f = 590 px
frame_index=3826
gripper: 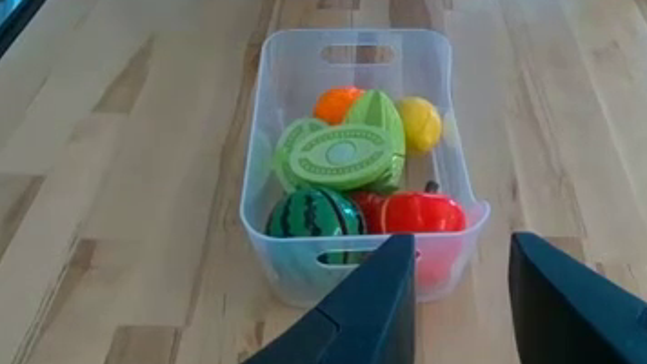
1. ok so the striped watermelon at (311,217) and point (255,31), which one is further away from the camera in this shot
point (255,31)
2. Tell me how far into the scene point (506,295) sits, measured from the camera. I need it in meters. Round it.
0.38 metres
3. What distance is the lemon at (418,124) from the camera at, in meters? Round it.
0.40 metres
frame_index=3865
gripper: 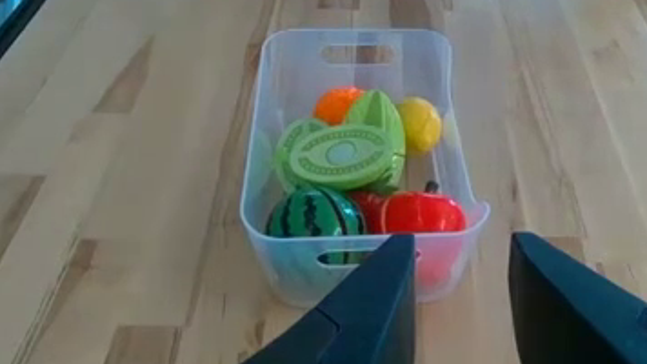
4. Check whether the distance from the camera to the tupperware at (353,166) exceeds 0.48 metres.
no
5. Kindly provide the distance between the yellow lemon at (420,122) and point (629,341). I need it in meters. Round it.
0.35 metres
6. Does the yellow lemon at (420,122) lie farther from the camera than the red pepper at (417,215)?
yes
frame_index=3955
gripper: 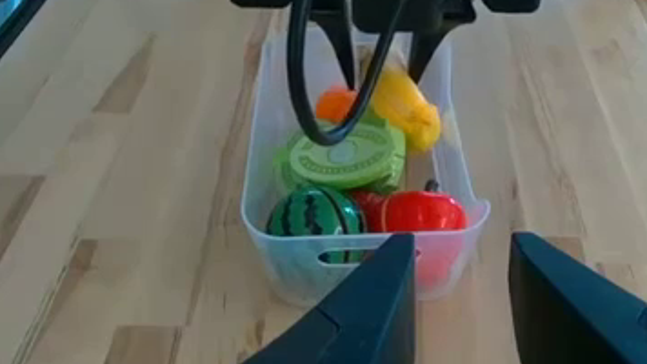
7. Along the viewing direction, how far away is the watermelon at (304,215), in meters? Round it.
0.35 metres
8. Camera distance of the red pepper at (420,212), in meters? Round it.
0.35 metres
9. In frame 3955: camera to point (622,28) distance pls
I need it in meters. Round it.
0.58 metres
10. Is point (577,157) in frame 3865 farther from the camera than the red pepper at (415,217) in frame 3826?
yes
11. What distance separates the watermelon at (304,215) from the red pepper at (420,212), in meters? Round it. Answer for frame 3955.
0.07 metres
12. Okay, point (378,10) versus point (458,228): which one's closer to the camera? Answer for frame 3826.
point (458,228)
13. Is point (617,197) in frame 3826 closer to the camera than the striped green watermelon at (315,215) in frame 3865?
no
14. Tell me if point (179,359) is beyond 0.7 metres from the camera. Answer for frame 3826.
no
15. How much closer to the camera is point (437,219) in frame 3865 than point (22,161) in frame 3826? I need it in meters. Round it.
0.11 metres
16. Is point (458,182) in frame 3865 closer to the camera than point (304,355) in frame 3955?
no
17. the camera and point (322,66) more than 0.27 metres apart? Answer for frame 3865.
yes
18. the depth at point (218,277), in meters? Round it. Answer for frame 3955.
0.39 metres
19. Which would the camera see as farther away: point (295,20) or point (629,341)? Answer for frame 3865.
point (295,20)
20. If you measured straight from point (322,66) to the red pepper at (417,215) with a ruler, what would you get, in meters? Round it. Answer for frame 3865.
0.17 metres
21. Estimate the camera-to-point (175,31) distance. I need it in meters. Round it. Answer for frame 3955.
0.56 metres
